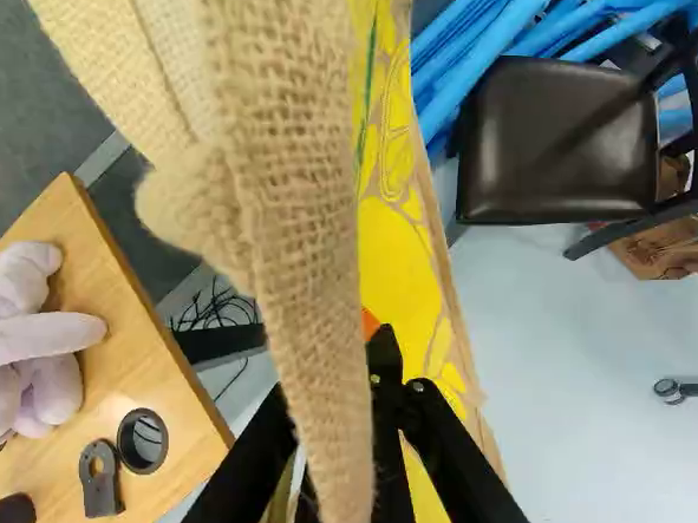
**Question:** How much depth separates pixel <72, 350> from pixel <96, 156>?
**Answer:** approximately 18 centimeters

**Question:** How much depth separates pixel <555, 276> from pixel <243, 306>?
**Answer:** approximately 20 centimeters

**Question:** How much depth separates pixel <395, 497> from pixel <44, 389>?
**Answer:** approximately 32 centimeters

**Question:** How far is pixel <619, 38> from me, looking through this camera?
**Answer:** approximately 85 centimeters

